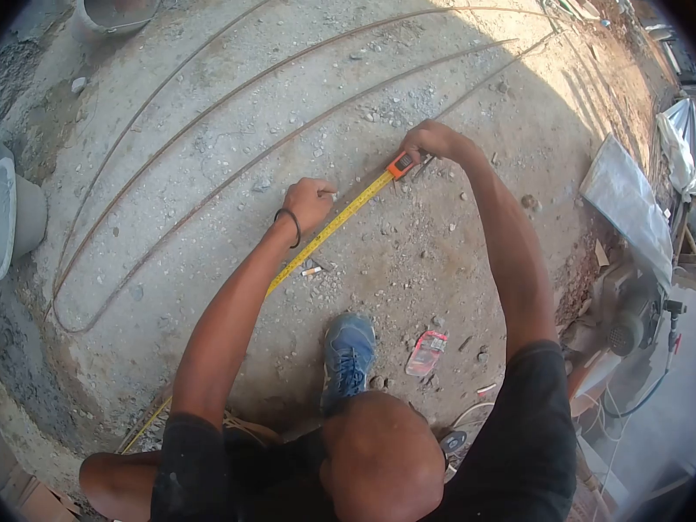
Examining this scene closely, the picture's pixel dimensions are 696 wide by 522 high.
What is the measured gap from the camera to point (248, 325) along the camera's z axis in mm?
286

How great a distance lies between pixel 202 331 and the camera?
9.49 inches

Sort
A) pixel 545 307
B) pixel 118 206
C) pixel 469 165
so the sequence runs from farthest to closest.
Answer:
pixel 118 206, pixel 469 165, pixel 545 307

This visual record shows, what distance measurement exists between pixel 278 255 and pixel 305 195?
0.100 metres

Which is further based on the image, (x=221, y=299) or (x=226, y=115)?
(x=226, y=115)

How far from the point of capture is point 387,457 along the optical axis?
0.146 meters

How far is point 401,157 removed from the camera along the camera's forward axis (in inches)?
16.31

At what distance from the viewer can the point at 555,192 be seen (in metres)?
0.593

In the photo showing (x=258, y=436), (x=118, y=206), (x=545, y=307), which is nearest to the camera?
(x=545, y=307)

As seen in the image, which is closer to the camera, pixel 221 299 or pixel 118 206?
pixel 221 299

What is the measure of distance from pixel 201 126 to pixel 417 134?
1.259 ft

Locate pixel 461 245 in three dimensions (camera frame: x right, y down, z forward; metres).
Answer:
(0.258, -0.035, 0.567)

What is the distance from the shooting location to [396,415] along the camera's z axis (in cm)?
17.8

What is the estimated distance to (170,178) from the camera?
40.3 cm

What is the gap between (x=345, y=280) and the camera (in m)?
0.528

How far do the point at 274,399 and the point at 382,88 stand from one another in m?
0.712

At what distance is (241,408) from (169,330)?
0.824ft

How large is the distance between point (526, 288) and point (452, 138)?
0.767 feet

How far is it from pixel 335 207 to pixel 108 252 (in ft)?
1.592

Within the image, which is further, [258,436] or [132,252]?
[258,436]

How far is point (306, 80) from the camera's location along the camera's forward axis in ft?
1.414

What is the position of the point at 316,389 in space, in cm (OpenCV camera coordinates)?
(-6.9, 29.2, 55.4)

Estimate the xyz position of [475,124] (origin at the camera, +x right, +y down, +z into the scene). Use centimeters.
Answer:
(30.0, -32.0, 51.6)
